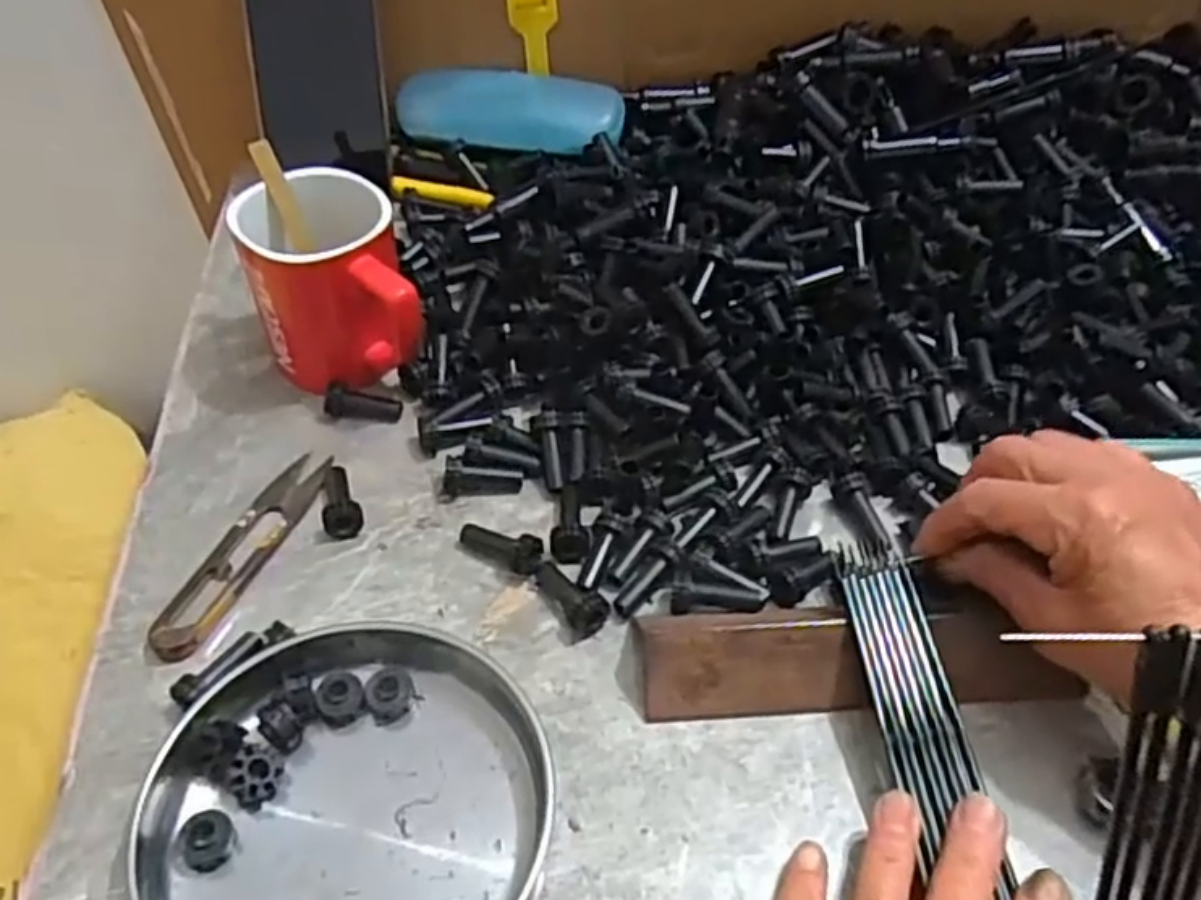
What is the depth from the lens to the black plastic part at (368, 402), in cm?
48.5
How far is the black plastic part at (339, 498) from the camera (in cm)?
44.4
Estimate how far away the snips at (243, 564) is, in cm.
42.4
